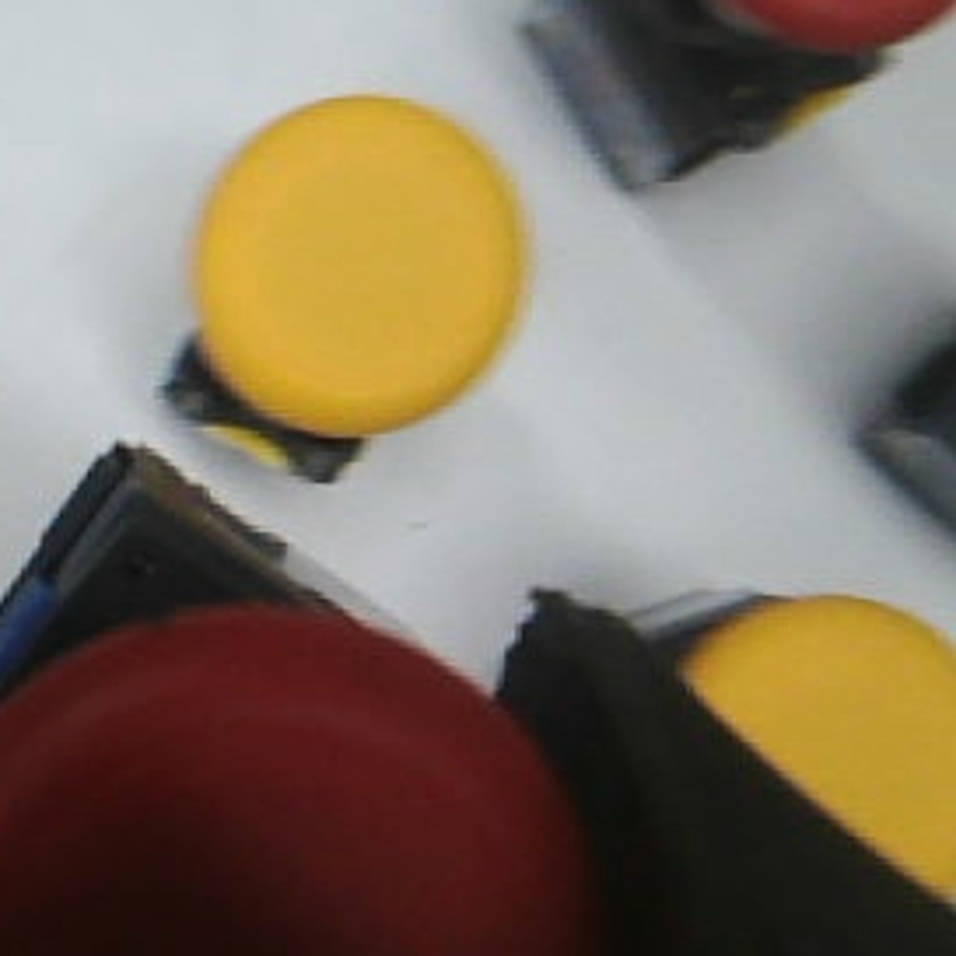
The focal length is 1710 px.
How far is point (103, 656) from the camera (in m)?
0.10
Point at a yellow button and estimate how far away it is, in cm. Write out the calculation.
Pixel: (358, 257)
Endpoints: (358, 99), (358, 435)
Apparent size = 435 - 99 = 336 px
Physical size ~ 3.7 cm
Depth = focal length * physical size / apparent size = 1710 * 3.7 / 336 = 18.8 cm
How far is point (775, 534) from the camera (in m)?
0.26
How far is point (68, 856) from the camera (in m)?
0.09
